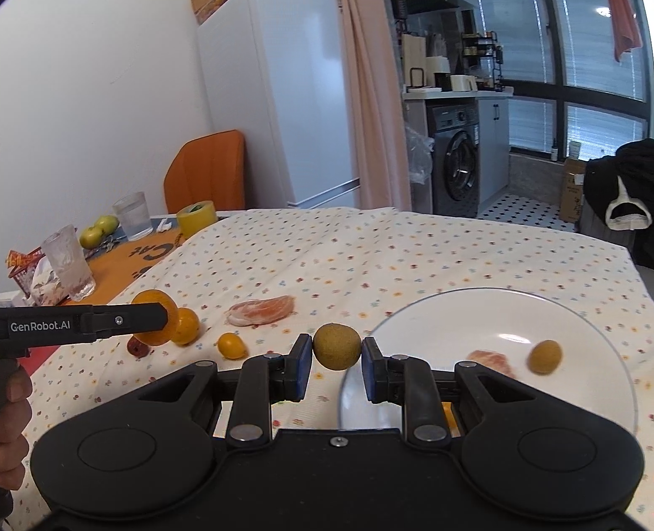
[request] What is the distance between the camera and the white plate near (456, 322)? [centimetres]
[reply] 23.6
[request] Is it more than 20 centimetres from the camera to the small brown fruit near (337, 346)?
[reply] no
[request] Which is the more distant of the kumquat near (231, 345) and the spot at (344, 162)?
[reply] spot at (344, 162)
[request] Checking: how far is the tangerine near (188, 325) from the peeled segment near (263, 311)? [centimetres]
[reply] 8.1
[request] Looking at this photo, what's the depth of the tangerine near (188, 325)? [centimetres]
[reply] 29.5
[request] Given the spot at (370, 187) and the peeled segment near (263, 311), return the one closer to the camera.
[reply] peeled segment near (263, 311)
